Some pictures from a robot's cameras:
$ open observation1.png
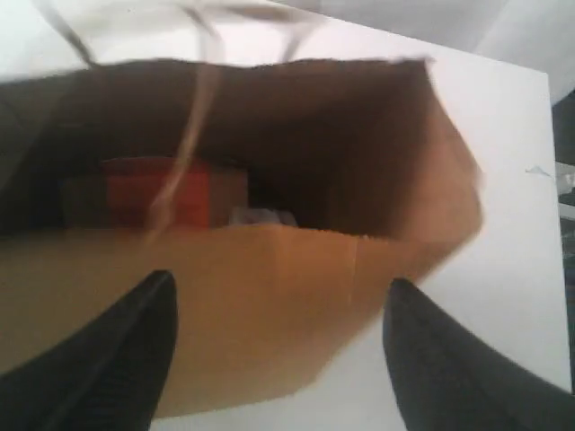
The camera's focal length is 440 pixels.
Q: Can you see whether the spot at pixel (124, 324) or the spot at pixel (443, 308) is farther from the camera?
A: spot at pixel (443, 308)
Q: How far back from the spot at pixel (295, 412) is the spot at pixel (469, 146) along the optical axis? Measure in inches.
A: 5.3
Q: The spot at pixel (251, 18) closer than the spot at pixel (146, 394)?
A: nope
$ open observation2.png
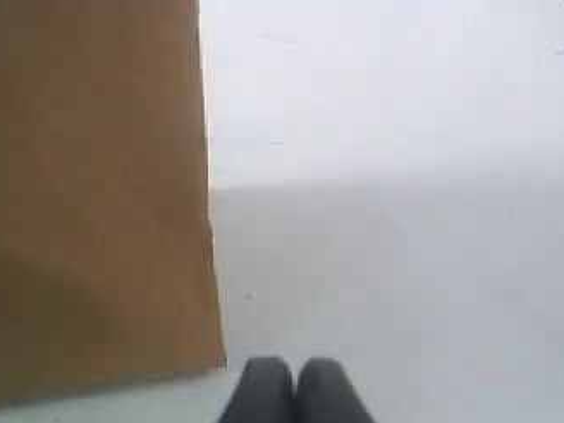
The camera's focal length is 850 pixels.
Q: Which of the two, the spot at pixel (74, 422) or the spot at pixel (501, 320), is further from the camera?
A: spot at pixel (501, 320)
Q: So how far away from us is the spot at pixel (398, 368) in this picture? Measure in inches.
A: 14.2
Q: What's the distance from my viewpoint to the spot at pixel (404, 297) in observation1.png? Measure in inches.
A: 4.3
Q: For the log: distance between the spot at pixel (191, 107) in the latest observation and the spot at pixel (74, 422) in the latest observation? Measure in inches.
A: 5.5
